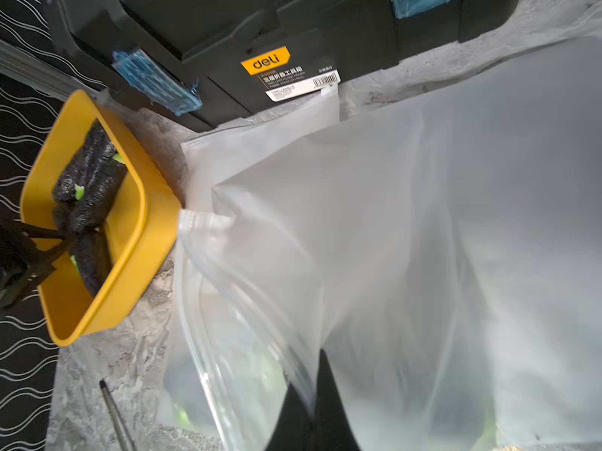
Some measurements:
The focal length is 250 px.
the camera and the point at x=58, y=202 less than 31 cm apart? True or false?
False

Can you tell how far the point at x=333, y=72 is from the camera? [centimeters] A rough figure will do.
Roughly 26 cm

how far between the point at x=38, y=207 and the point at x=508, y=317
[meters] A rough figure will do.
Roughly 0.71 m

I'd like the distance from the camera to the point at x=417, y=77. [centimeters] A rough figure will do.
Roughly 24 cm

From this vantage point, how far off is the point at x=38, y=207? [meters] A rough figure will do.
Roughly 0.50 m

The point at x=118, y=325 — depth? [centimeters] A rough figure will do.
Roughly 41 cm

